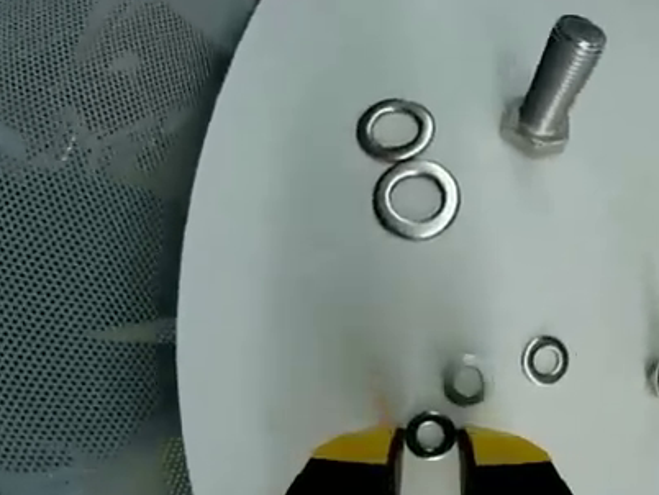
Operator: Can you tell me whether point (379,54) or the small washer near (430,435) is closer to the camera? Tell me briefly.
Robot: Pretty sure it's the small washer near (430,435).
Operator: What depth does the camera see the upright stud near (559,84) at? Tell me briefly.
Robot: 3.7 inches.
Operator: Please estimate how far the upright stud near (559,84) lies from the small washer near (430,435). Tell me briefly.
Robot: ~5.4 inches
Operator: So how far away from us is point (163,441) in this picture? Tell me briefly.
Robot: It's 6.4 inches away.
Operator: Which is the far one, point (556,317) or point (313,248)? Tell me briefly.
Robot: My answer is point (313,248).
